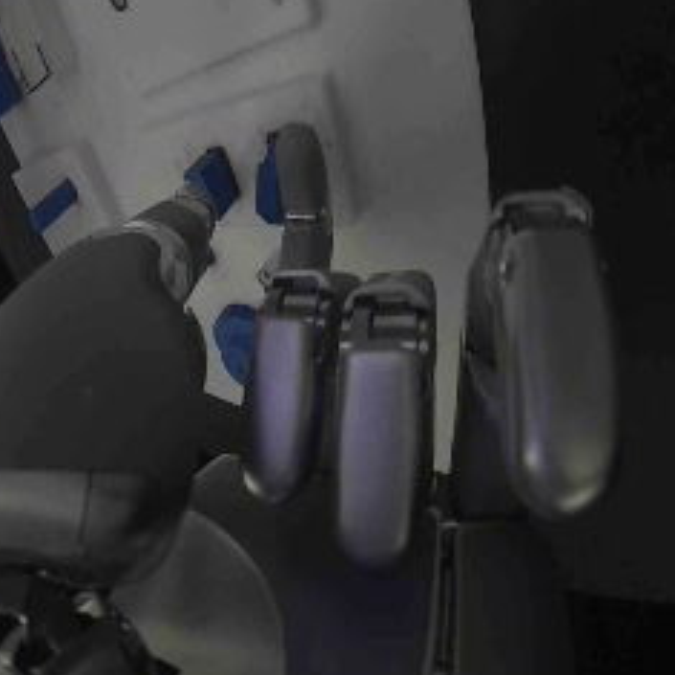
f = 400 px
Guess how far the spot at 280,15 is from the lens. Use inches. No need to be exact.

4 in

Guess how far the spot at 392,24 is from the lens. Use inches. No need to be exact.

4 in

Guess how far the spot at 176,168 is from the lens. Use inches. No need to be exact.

7 in

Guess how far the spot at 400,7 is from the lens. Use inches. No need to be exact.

4 in

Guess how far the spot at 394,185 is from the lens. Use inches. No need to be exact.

6 in

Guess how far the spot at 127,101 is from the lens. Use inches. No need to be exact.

7 in

